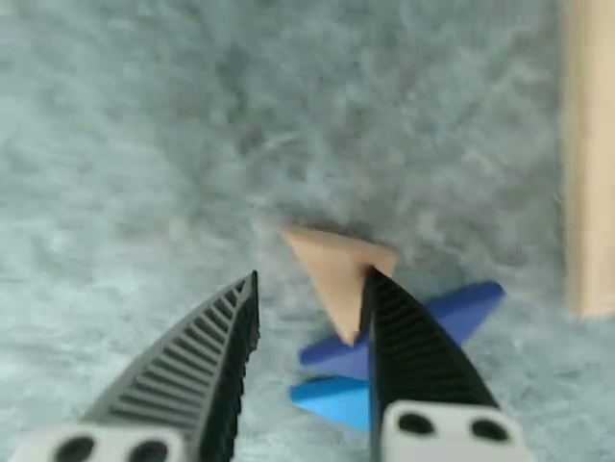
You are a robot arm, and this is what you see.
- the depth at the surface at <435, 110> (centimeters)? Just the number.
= 10.5
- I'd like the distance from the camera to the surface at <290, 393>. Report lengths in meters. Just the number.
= 0.163
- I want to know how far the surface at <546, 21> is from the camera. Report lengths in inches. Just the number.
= 3.7
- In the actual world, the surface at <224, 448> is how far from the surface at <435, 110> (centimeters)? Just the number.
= 8.8
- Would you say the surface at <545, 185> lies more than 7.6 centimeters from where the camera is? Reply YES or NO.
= YES.
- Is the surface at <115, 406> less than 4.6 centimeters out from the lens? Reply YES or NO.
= NO.
